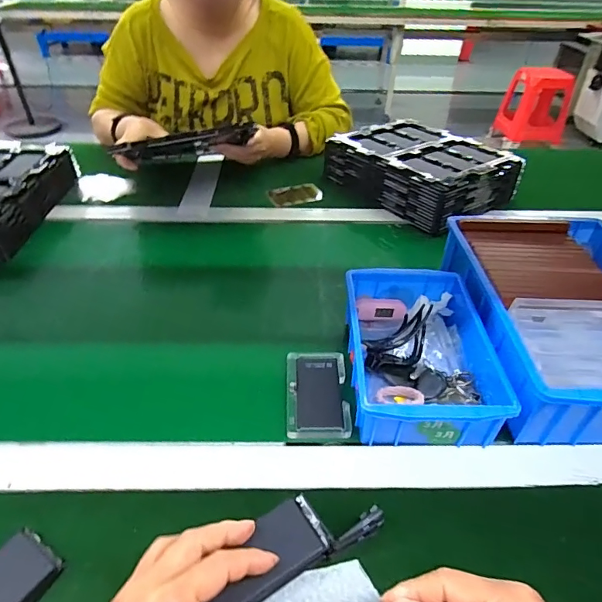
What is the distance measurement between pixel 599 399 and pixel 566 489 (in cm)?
8.6

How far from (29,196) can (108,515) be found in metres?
0.53

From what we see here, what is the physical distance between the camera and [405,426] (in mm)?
387

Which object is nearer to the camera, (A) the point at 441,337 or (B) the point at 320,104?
(A) the point at 441,337

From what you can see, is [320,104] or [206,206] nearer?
[206,206]

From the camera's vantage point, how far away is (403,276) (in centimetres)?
52.1

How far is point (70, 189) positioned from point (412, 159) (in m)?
0.60

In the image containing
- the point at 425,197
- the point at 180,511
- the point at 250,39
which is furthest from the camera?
the point at 250,39

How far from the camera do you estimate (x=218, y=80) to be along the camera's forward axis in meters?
0.93

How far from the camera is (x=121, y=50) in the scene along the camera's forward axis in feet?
2.94

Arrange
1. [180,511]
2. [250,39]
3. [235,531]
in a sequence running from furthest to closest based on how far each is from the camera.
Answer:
[250,39] → [180,511] → [235,531]

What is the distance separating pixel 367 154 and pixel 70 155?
52.8 centimetres

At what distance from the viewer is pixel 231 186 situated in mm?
820

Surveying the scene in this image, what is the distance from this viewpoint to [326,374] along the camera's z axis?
0.47 meters

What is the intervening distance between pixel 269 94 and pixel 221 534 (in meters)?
0.89

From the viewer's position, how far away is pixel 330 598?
31.3 centimetres

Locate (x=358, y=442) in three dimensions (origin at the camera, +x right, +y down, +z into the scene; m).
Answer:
(0.054, 0.132, 0.412)

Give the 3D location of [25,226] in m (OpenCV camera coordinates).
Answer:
(-0.414, -0.112, 0.666)

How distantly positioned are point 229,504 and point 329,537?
0.10 m

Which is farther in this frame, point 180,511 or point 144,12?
point 144,12

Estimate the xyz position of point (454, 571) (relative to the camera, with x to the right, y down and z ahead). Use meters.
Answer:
(0.089, 0.157, 0.257)

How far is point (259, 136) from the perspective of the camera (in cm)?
76.8

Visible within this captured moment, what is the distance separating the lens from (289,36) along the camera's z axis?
907 millimetres
